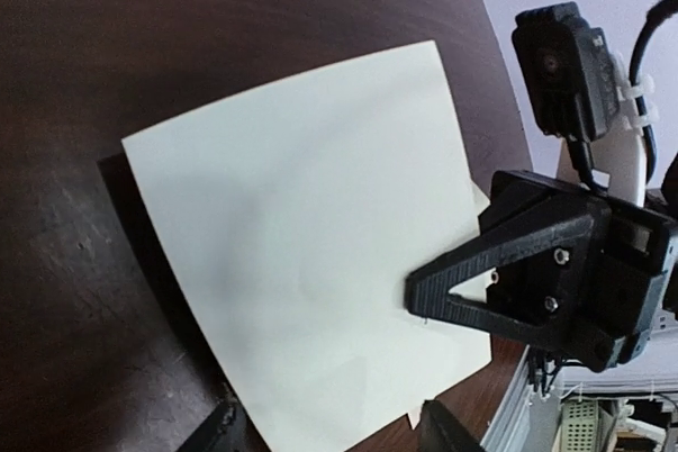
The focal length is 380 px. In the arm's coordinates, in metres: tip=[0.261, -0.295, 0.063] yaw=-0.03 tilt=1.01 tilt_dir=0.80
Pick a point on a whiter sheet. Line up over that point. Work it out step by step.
Whiter sheet: at (297, 193)
Going straight down, the gripper lands at: (250, 396)
Offset right in the picture ≈ -0.004 m
Offset up in the picture ≈ 0.064 m
Picture right, in the arm's axes = (cos(yaw), sin(yaw)) = (cos(-0.03), sin(-0.03)) = (1.000, -0.030)
Picture up, in the arm's axes = (-sin(yaw), cos(yaw)) = (0.030, 1.000)
Move = offset right × picture right + offset up × picture up = -0.004 × (1.000, -0.030) + 0.064 × (0.030, 1.000) = (-0.002, 0.064) m
New position = tip + move = (0.261, -0.295) + (-0.002, 0.064) = (0.259, -0.231) m
Distance to move = √((-0.002)² + 0.064²) = 0.064 m
Lined up before the move (within 0.02 m)? 0.064 ≥ 0.02, so no
